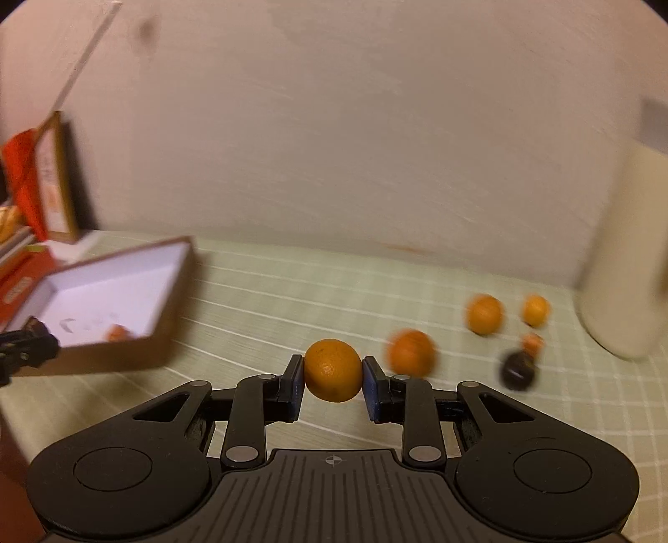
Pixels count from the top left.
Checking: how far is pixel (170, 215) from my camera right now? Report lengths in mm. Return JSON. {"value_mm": 515}
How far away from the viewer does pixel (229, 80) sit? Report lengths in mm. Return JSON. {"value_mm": 335}
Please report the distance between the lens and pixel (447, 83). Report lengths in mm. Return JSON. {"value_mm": 266}
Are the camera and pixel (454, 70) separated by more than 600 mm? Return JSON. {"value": false}
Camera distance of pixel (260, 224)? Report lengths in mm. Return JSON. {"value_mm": 460}
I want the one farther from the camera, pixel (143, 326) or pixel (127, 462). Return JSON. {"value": "pixel (143, 326)"}
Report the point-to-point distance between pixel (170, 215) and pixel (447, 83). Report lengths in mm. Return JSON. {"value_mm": 503}
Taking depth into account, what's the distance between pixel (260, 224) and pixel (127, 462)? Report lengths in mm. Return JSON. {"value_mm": 442}
